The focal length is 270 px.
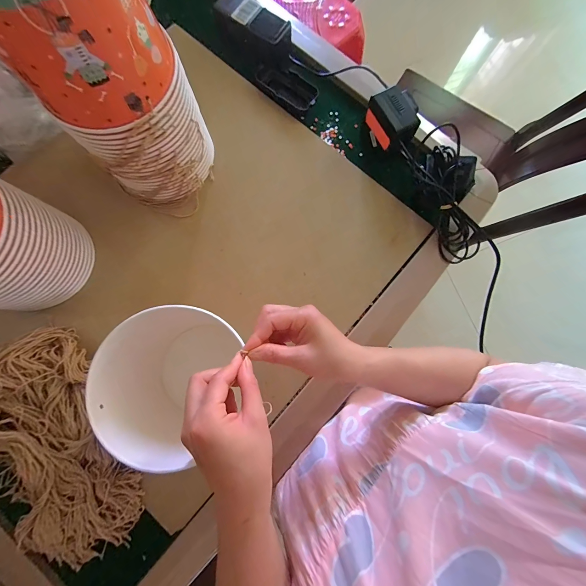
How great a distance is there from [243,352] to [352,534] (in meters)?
0.20

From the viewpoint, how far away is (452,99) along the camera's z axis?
2.724ft

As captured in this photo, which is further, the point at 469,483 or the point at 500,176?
the point at 500,176

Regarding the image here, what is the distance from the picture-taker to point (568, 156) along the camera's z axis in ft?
2.27

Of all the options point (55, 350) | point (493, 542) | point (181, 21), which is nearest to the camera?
point (493, 542)

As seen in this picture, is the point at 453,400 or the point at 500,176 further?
the point at 500,176

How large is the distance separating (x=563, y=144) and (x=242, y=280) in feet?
2.87

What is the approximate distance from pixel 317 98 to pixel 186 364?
0.50m

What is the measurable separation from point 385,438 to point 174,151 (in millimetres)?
444

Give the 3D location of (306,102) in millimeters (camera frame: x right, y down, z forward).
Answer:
(23, -330, 471)

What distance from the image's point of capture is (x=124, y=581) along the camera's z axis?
0.37 m

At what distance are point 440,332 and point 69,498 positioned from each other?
38.91 inches

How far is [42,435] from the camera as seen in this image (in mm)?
351

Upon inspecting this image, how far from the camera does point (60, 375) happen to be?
0.36m

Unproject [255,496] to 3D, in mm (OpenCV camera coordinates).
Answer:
(-29, 160, 214)

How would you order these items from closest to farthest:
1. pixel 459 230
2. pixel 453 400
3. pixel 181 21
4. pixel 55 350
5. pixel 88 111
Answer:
pixel 88 111 → pixel 453 400 → pixel 55 350 → pixel 459 230 → pixel 181 21

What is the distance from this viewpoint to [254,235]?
429 millimetres

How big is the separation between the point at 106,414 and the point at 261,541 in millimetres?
195

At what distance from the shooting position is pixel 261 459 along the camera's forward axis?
222mm

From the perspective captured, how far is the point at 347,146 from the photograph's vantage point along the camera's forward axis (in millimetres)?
474

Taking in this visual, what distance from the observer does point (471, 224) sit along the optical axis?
1.342ft

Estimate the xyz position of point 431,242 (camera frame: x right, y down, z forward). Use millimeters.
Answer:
(224, -81, 438)
